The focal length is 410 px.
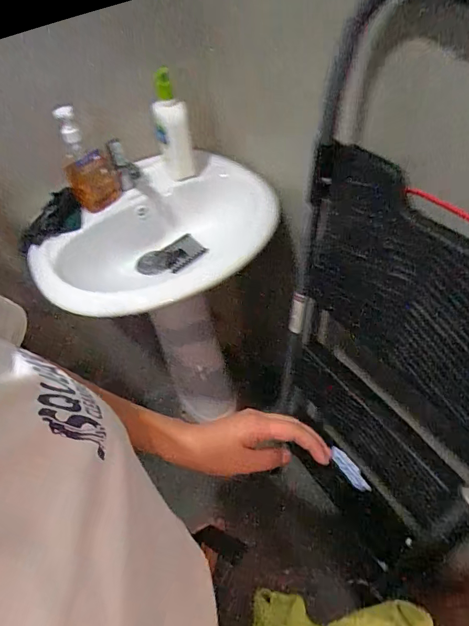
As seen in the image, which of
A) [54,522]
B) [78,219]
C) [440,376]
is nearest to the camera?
[54,522]

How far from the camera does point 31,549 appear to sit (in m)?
0.182

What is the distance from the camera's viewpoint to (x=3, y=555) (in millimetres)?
171

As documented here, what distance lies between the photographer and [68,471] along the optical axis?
220 millimetres

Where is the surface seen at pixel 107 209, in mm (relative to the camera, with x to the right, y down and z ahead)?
(-259, -212, 843)

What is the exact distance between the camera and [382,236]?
0.580 meters

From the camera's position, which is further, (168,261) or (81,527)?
(168,261)

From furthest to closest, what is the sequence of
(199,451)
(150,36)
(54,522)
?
(150,36) → (199,451) → (54,522)

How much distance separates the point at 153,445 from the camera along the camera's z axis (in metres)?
0.405

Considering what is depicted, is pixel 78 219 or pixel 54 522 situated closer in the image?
pixel 54 522

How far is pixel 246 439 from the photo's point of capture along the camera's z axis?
39.4 cm

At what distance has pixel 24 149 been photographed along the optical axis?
2.562 ft

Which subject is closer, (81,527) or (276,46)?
(81,527)

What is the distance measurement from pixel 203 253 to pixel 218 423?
20.84 inches

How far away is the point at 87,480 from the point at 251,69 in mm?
552

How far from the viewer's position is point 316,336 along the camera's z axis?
2.637 feet

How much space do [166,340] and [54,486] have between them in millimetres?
865

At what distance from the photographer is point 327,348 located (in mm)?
820

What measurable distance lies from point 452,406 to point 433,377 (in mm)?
51

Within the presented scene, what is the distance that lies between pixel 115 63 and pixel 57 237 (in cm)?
34.5

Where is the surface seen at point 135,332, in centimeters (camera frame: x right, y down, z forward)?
(-25.3, 5.0, 105.7)

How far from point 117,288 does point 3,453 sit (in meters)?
0.682

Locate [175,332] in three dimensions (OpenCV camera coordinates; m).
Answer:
(-0.153, 0.051, 1.067)
